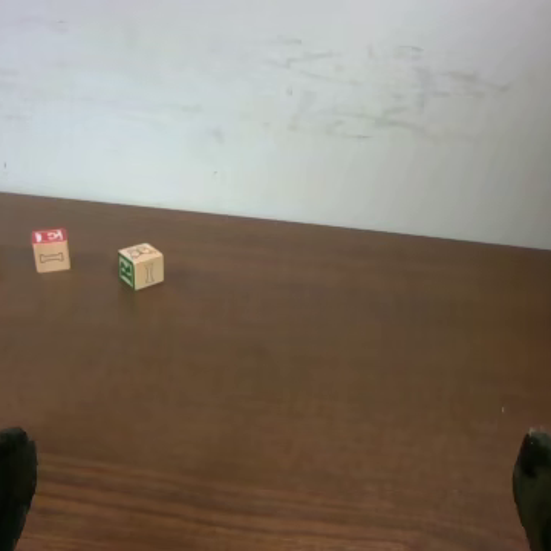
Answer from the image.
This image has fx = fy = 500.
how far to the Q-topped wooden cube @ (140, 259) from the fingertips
Close to 375mm.
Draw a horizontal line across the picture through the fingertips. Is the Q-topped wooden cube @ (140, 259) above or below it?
The Q-topped wooden cube @ (140, 259) appears above the fingertips in the picture.
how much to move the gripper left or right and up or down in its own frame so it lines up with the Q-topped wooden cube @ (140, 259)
It's 122mm left and 103mm down in the gripper's frame.
